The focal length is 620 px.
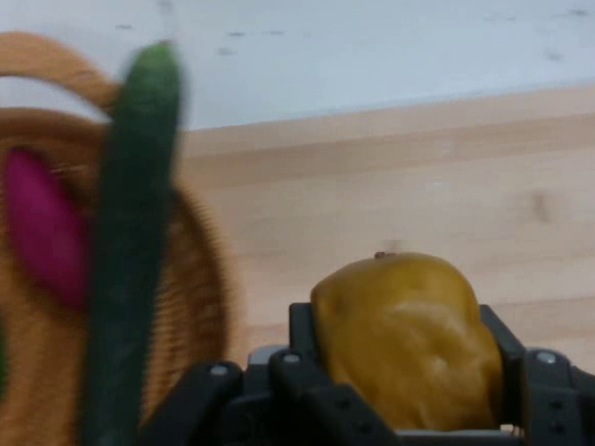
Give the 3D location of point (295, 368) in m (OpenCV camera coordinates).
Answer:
(0.000, 0.031, 0.129)

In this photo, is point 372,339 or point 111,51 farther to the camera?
point 111,51

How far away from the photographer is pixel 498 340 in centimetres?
15.0

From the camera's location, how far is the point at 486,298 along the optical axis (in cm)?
38.6

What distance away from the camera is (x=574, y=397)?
0.366 feet

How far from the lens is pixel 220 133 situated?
41.9 centimetres

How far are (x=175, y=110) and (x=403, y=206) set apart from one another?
0.564 feet

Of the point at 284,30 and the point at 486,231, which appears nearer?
the point at 486,231

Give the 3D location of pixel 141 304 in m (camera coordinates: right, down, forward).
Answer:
(-0.080, 0.042, 0.315)

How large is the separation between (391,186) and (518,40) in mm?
135

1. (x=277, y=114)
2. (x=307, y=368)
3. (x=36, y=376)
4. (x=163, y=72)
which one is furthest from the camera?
(x=277, y=114)

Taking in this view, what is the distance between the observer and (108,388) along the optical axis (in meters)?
0.317

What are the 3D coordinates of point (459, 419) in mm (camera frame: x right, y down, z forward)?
(34, 42, 132)

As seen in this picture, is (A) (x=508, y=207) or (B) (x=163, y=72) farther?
(A) (x=508, y=207)

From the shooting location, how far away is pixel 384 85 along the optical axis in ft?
1.391

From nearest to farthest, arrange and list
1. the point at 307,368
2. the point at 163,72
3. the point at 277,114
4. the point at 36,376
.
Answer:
the point at 307,368
the point at 163,72
the point at 36,376
the point at 277,114

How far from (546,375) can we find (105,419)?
0.255 m

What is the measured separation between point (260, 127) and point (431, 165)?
117 mm

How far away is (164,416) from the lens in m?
0.114

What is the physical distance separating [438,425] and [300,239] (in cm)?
27.3

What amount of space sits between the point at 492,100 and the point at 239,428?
13.43 inches

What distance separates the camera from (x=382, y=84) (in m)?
0.424

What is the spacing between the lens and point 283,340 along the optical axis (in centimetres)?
38.7
